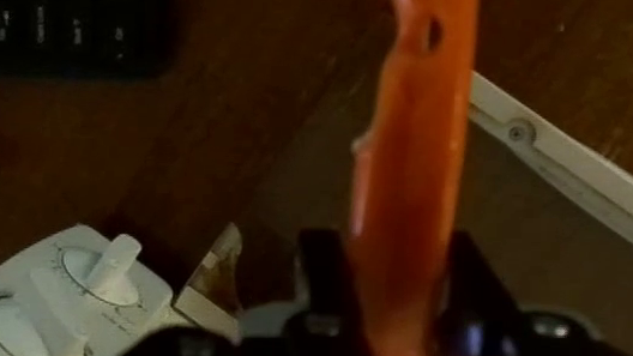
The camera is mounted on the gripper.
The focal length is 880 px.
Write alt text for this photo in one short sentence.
A gripper holds a long orange object above a dark wooden table with a white dial device and the corner of a black keyboard.
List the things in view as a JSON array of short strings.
["long orange object with a hole", "black gripper fingers", "white device with a knob", "corner of a black keyboard", "white-edged flat object", "dark wooden surface"]
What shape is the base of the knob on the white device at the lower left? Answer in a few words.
Round, like a disc
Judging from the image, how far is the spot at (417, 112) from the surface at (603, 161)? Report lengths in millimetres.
296
